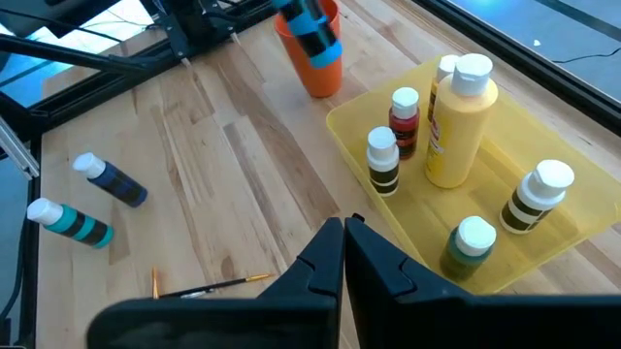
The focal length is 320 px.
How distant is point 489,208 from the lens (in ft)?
1.146

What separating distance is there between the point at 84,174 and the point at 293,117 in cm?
28.3

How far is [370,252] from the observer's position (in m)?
0.075

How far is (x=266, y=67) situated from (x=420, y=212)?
371 mm

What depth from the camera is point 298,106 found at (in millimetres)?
493

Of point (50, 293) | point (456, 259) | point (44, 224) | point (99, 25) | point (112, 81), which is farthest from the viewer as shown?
point (99, 25)

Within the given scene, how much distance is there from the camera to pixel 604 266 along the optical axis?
0.984 ft

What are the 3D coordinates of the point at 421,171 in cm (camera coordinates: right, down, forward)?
(13.0, -0.4, 39.1)

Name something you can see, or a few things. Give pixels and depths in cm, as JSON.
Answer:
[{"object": "yellow tray", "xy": [553, 254], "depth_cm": 28.7}, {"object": "yellow bottle", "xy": [458, 121], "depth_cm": 27.1}]

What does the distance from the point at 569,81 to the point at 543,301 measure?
48.3 centimetres

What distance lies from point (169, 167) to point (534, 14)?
2.048 m

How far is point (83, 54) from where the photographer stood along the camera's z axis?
1.785 feet

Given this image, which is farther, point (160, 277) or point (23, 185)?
point (23, 185)

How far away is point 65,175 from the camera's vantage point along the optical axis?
1.716 ft

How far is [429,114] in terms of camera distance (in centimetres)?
40.6

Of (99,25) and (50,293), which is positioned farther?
(99,25)

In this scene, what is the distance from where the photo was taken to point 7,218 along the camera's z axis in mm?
499

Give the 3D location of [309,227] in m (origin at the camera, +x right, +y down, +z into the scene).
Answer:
(-0.009, 0.065, 0.384)
